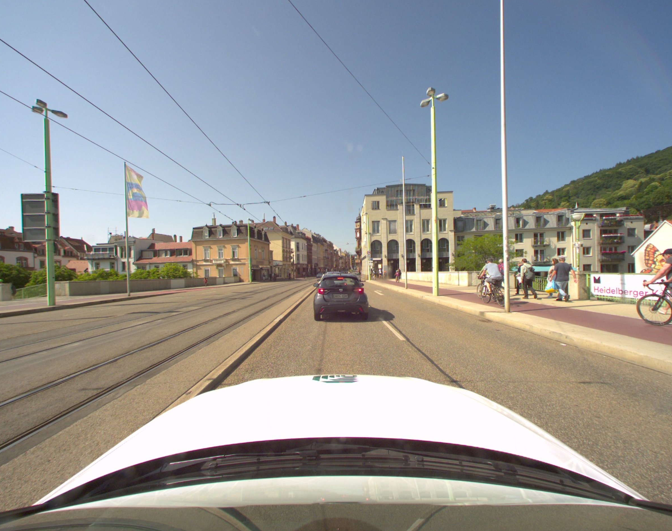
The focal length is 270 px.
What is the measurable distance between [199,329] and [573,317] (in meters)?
10.0

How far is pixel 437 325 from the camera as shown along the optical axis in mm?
7643

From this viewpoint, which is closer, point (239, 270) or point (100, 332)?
point (100, 332)

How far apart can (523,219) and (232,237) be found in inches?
1992

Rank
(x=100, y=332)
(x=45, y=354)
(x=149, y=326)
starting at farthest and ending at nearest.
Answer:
(x=149, y=326), (x=100, y=332), (x=45, y=354)

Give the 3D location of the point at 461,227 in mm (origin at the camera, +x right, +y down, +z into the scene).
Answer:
(21800, -6524, 48048)

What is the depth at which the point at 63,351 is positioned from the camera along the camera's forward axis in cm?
530

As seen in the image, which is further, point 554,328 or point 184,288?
point 184,288

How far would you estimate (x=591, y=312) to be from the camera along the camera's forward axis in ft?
26.0

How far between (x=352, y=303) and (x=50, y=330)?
8550 millimetres

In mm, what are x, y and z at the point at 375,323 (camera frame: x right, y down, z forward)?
(1134, 1675, 7966)

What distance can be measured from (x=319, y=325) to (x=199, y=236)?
5056 centimetres

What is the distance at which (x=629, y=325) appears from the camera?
6.24m

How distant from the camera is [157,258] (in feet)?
172

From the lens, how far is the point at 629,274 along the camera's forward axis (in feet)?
31.4

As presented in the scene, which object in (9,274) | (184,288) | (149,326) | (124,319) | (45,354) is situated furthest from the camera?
(9,274)

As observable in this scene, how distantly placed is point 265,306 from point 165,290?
23.5 m

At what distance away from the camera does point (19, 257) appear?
210ft

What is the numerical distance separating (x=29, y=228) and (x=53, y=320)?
8.82 meters

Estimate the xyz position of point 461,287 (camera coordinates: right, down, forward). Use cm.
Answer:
(876, 153, 1922)

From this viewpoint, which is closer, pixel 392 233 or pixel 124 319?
pixel 124 319

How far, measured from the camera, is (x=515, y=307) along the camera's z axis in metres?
9.54

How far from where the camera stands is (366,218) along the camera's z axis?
157ft
